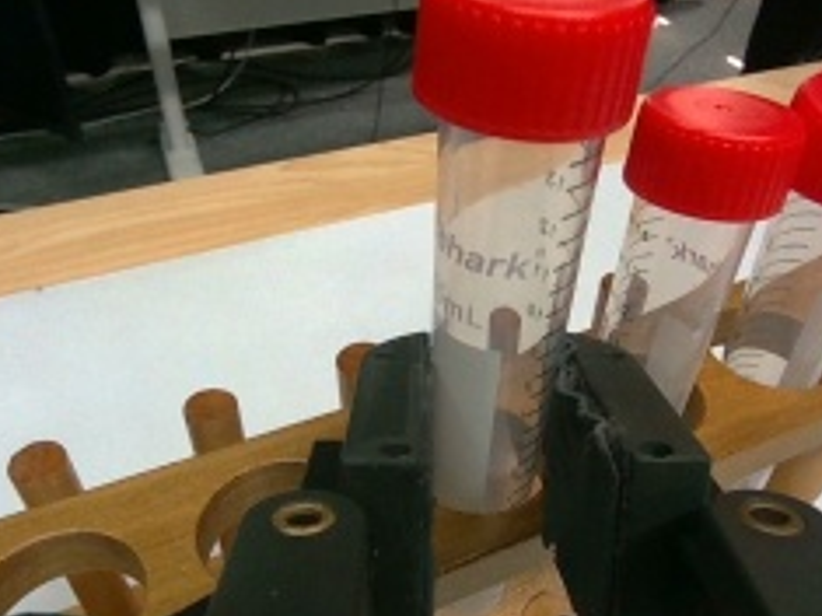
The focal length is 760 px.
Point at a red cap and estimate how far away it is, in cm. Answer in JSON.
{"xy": [536, 19], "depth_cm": 5.9}
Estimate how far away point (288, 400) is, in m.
0.24
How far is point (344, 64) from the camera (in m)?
1.98
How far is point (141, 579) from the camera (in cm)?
10.2
